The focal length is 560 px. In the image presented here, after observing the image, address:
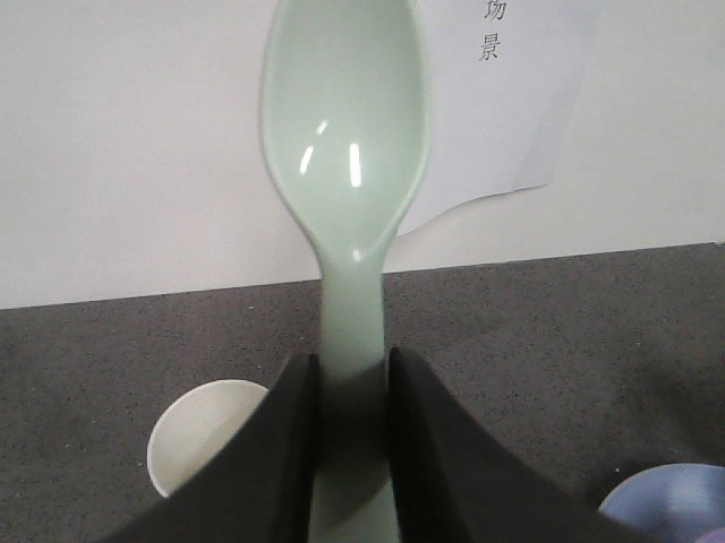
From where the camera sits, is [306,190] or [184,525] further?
[306,190]

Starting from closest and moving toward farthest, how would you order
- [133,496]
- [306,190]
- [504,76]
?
[306,190]
[133,496]
[504,76]

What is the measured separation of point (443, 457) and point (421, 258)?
61.3 centimetres

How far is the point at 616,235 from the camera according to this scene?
0.709 metres

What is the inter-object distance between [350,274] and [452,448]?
0.151 ft

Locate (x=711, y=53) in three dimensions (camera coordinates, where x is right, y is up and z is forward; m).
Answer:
(0.362, 0.196, 0.563)

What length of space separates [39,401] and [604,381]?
543 millimetres

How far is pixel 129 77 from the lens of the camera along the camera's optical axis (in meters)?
0.500

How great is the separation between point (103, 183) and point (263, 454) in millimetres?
545

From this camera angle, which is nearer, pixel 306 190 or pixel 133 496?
pixel 306 190

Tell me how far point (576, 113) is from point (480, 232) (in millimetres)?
168

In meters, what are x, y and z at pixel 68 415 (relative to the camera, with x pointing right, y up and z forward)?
(-0.259, -0.154, 0.519)

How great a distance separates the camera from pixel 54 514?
448 millimetres

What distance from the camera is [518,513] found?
63 mm

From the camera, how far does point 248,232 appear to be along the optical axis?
24.57 inches

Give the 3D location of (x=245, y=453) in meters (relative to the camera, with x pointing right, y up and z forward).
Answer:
(-0.015, -0.029, 0.078)

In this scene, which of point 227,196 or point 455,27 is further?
point 227,196

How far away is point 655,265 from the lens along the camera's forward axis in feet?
2.293

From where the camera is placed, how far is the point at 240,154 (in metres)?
0.563

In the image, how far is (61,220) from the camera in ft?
1.895

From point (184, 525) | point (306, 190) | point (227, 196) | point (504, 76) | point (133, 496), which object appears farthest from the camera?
point (227, 196)

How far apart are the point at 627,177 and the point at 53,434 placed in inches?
25.67

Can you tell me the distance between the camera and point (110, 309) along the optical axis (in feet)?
2.043
